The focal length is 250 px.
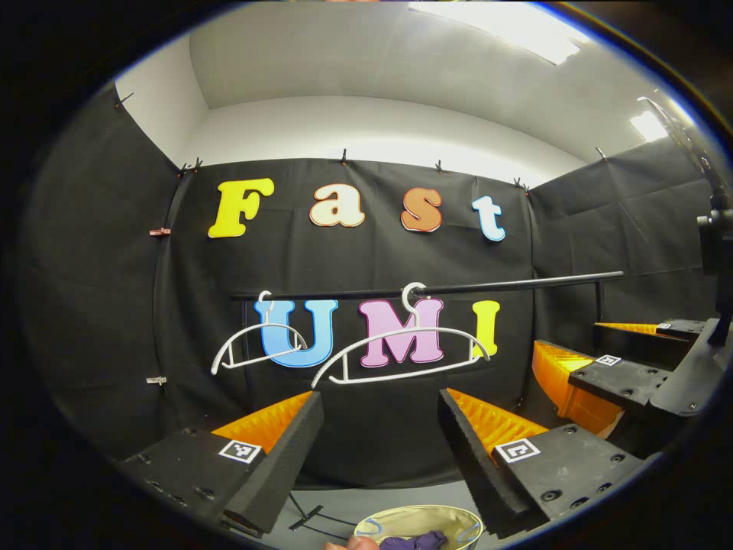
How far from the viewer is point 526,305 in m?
1.021

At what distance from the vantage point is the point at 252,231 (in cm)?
95.1

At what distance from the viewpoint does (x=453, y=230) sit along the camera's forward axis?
1072 mm

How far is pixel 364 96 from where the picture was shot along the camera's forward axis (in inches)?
64.67

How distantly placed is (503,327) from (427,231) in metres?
0.627

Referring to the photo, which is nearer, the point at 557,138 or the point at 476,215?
the point at 476,215

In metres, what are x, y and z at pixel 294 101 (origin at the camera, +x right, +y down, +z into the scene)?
(-0.638, -1.661, 1.506)

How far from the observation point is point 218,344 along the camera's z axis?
0.848 m

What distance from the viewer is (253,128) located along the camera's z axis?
55.42 inches

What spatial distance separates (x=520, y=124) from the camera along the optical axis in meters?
1.728

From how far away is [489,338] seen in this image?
3.215 feet

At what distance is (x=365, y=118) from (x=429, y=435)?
7.785ft

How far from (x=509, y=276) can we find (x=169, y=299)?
1.599m

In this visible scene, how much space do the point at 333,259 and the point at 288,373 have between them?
0.561 m

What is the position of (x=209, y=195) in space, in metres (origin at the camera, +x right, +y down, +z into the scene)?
(-0.761, -0.432, 0.945)

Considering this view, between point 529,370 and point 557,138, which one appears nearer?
point 529,370

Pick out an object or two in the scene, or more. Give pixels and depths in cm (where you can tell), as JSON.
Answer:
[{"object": "black rail", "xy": [426, 290], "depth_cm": 43.3}, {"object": "smaller white hanger", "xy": [250, 345]}, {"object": "cream laundry hamper", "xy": [466, 522]}, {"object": "larger white hanger", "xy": [402, 353]}, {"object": "purple clothes", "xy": [414, 541]}]

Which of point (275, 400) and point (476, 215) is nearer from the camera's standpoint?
point (275, 400)
